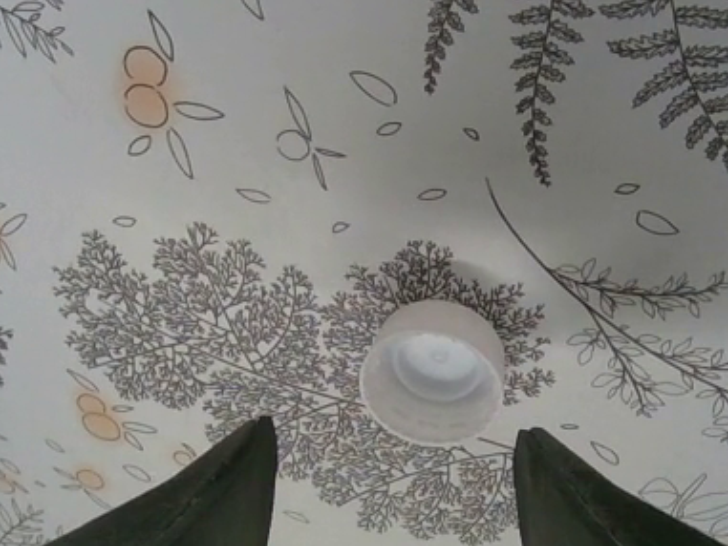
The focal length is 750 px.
the spot at x=381, y=405 depth (from camera)	16.5 centimetres
the cap near x=434, y=371 camera depth	16.7 centimetres
the cap near x=434, y=371–the spot at x=297, y=170 distance	5.3 centimetres
the spot at x=381, y=405 → the spot at x=589, y=413 length	4.8 centimetres
Distance (the spot at x=490, y=184, the spot at x=430, y=314)	3.0 centimetres
measured depth of the spot at x=297, y=170	15.7 centimetres
